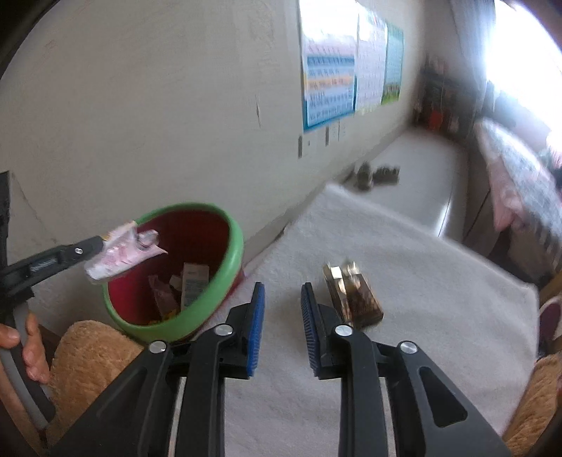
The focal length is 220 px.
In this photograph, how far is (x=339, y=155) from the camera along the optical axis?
0.962m

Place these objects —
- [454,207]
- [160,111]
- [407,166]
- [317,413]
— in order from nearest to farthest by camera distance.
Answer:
[317,413] → [160,111] → [454,207] → [407,166]

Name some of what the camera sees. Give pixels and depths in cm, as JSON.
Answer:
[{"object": "white cloth-covered bench", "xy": [421, 316], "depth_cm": 22.6}]

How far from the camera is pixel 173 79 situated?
307 mm

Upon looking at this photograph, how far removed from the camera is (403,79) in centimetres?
109.0

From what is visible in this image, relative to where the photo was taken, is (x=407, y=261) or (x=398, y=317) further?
(x=407, y=261)

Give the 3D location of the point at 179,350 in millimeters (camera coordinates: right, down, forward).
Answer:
(-40, 44, 70)

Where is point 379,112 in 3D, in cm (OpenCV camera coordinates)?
(59.8, -76.1, 105.4)

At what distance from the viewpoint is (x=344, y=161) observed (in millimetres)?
1030

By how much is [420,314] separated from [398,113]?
170.5 cm

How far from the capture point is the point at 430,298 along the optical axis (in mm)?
240

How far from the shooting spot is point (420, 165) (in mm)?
1252

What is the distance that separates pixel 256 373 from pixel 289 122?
661 mm

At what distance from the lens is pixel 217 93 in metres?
0.398

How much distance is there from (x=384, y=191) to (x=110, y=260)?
1192 millimetres

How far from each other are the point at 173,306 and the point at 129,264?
0.697ft

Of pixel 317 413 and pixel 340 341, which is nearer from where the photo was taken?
pixel 340 341

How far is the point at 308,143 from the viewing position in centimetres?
74.2
